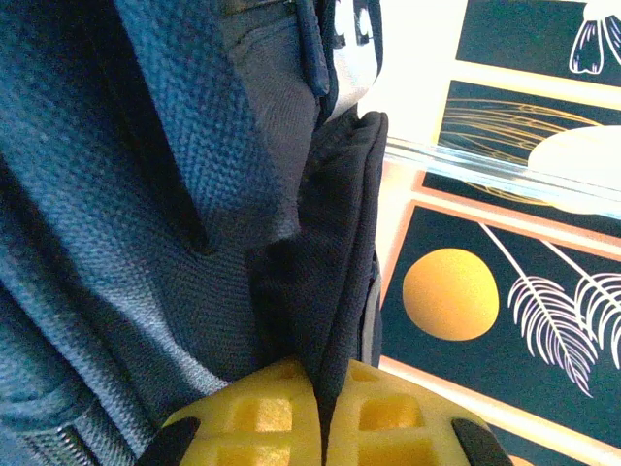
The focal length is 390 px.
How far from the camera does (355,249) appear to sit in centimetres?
9.6

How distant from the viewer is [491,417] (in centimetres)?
67.7

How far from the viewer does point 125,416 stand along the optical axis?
8.1cm

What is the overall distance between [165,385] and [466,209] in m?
0.778

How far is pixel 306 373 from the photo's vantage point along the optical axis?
8.0 centimetres

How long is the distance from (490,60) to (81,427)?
1.943 ft

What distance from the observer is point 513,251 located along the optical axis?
0.736 m

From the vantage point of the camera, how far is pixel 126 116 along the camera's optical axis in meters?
0.062

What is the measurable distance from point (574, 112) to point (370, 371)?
631 millimetres

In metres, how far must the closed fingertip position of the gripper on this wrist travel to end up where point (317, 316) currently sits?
0.017

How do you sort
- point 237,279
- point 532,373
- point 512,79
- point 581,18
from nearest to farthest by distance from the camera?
point 237,279, point 581,18, point 512,79, point 532,373

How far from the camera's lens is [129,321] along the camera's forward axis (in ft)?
0.241

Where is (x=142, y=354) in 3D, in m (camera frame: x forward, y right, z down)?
(0.078, -0.034, 0.025)

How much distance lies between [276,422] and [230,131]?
0.179 ft

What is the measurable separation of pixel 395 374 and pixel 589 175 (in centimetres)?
50.6

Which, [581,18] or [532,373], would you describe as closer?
[581,18]

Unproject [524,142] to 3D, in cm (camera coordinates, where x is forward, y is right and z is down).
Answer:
(65.9, 37.3, -16.1)

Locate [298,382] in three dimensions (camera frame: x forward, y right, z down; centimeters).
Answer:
(7.6, -0.2, 2.9)

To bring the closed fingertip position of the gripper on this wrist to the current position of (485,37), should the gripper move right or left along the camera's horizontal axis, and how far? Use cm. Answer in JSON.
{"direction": "right", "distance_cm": 22.2}

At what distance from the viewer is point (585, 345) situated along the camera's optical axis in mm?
672

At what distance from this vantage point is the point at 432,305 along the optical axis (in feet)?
2.445

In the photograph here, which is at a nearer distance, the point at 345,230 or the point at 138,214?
the point at 138,214

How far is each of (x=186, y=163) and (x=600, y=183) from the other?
33.13 inches

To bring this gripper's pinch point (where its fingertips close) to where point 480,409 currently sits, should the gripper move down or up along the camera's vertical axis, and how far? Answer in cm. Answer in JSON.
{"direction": "down", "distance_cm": 27.9}

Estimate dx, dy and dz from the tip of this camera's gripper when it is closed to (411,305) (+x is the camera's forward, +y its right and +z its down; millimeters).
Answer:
(659, 201, 103)

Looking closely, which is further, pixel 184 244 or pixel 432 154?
pixel 432 154

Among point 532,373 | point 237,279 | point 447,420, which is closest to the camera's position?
point 447,420
